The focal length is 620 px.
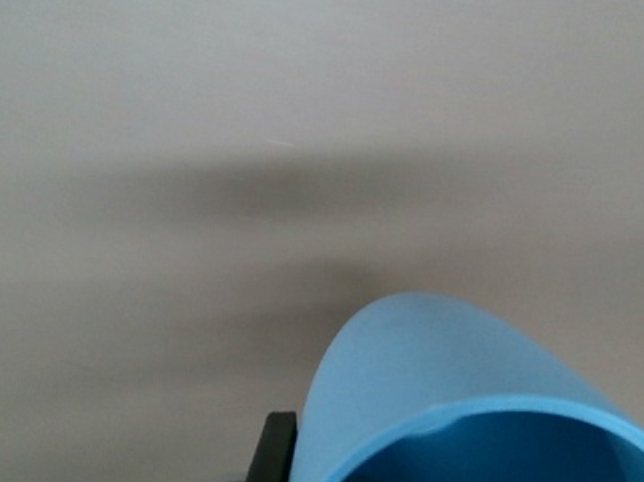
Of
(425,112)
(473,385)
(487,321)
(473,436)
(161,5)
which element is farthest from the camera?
(425,112)

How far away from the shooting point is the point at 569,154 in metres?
0.315

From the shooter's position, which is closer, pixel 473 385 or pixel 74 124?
pixel 473 385

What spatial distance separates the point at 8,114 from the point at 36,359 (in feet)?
0.412

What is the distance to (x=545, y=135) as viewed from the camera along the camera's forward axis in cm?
31.1

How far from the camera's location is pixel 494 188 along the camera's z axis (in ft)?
1.041

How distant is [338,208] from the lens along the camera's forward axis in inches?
12.38

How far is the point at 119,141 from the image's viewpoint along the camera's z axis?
0.297 m

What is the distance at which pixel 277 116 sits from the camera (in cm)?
29.9

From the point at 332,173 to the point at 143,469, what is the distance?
0.195 meters

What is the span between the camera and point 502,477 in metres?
0.193

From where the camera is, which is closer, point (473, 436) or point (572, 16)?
point (473, 436)

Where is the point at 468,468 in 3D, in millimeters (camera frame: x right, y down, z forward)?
(47, 73, 201)

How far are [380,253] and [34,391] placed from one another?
19.5cm

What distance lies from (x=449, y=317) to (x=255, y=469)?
3.88 inches

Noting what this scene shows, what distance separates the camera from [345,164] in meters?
0.308

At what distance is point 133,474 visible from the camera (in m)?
0.350

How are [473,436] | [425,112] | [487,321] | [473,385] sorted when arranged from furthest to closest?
[425,112]
[487,321]
[473,436]
[473,385]

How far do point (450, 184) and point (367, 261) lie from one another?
0.058 meters

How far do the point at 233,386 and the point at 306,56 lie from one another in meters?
0.177

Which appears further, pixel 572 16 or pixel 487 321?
pixel 572 16

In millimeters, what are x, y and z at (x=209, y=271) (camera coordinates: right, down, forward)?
(-57, 15, 319)

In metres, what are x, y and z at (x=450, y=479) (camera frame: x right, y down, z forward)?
(0.042, 0.077, 0.203)
